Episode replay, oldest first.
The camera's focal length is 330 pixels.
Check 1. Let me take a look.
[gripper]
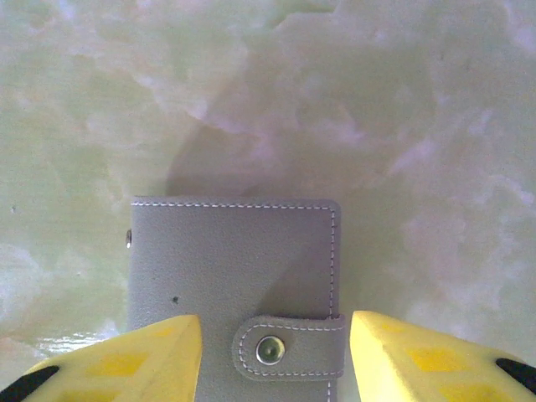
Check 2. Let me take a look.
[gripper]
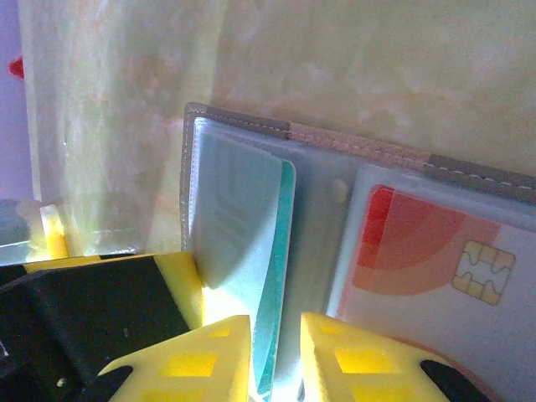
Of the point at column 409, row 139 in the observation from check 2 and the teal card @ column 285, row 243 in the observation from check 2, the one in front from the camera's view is the point at column 409, row 139 in the observation from check 2.
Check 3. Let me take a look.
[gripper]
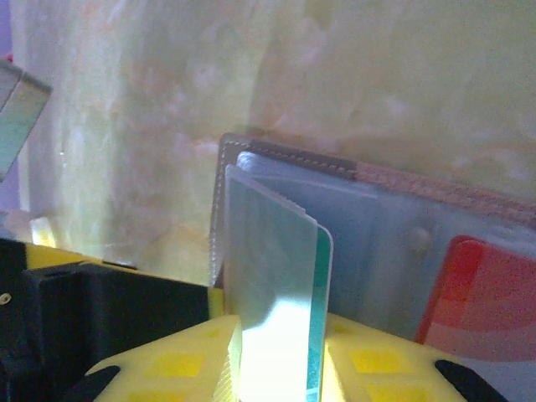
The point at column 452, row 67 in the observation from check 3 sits 7.9 cm from the camera.
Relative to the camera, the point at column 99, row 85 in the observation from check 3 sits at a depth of 22.2 cm.
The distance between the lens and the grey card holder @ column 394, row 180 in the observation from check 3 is 9.0 cm.
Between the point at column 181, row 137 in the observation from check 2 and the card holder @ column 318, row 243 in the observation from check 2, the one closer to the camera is the card holder @ column 318, row 243 in the observation from check 2.
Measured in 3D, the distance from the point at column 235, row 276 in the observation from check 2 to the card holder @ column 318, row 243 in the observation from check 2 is 4.0 cm.
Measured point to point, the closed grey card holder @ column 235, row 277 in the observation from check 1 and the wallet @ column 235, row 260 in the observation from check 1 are 0.6 cm apart.
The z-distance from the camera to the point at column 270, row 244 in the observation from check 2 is 11.0 cm.
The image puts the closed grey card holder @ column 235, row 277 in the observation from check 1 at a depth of 11.6 cm.
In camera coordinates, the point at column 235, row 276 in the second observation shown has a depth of 12.5 cm.
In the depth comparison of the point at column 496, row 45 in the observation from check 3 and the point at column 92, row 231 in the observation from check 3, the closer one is the point at column 496, row 45 in the observation from check 3.
